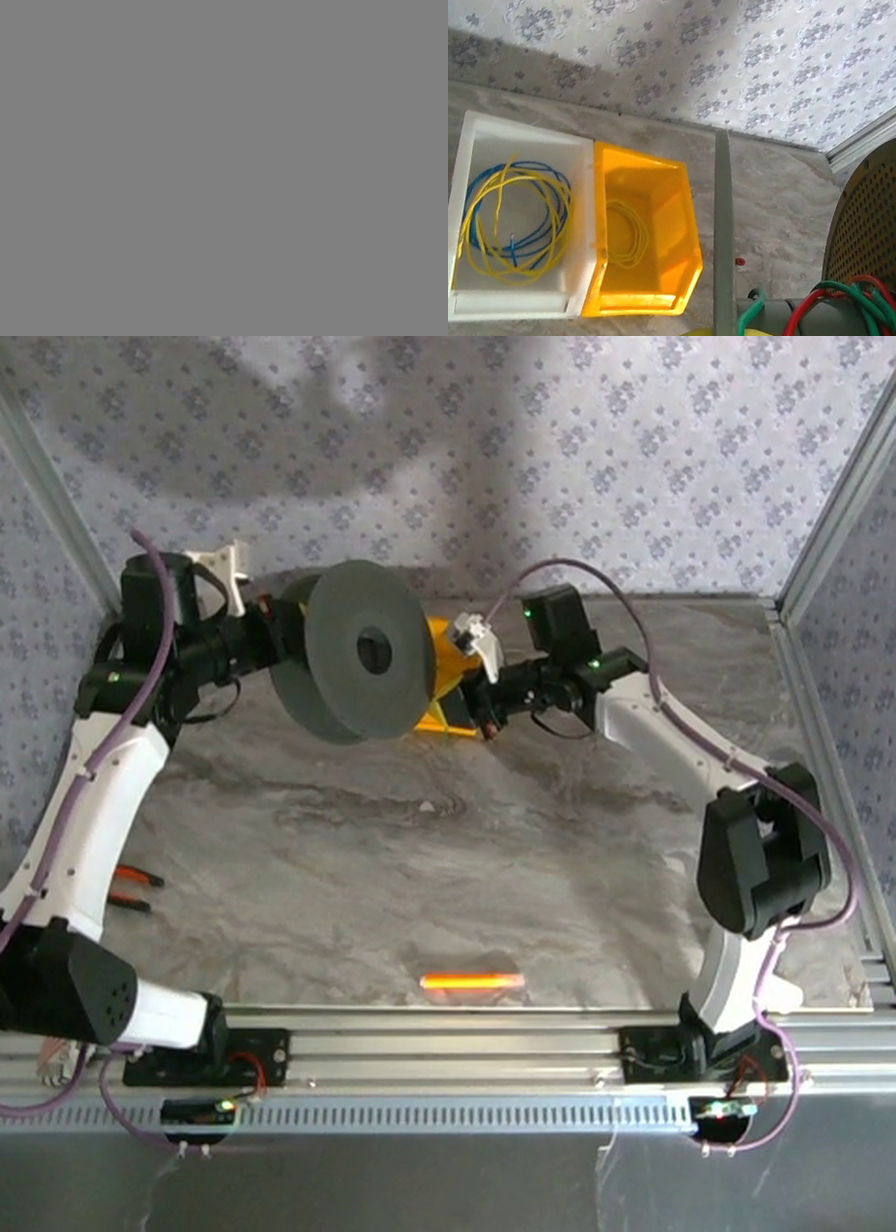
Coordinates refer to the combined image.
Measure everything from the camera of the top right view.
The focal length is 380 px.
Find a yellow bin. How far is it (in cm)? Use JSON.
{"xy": [664, 272], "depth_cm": 47.1}
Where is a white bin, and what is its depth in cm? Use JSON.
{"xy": [450, 263], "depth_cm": 29.1}
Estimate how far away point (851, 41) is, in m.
0.585
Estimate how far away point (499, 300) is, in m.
0.326
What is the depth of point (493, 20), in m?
0.399
